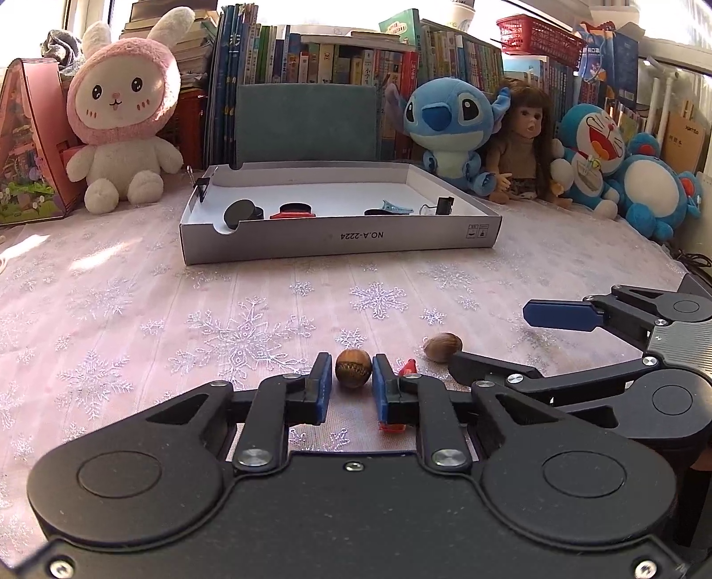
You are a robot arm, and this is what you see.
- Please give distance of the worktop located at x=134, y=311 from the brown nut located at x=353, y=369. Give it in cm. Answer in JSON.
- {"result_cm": 15.7}
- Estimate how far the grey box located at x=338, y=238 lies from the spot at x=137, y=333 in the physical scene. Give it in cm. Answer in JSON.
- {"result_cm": 17.2}
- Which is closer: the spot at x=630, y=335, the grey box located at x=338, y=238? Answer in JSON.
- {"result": "spot at x=630, y=335"}
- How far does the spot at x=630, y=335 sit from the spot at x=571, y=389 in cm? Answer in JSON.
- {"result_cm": 8.6}
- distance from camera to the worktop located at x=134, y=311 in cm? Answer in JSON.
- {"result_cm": 19.3}
